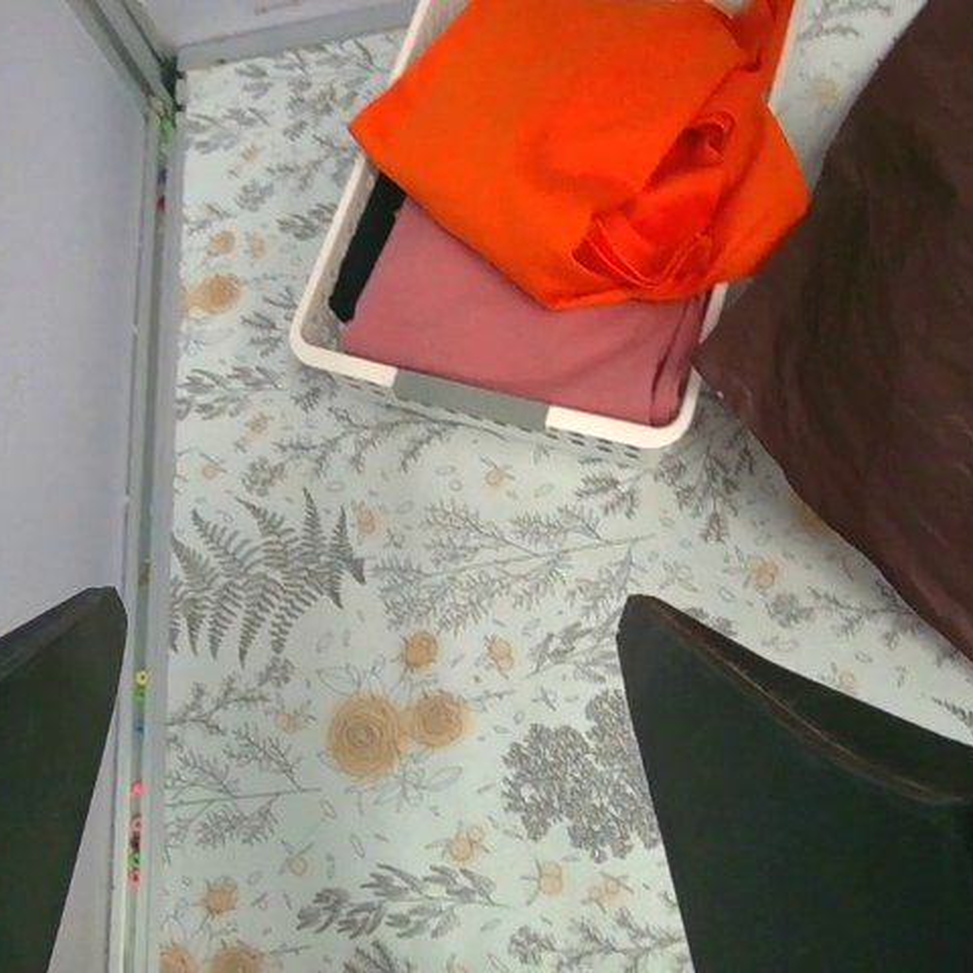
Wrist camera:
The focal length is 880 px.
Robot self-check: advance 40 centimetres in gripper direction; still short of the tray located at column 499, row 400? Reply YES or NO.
NO

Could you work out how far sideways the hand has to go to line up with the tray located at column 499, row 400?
5.7 centimetres to the right to line up with the tray located at column 499, row 400.

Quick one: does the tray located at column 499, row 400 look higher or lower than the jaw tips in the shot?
The tray located at column 499, row 400 is higher in the shot.

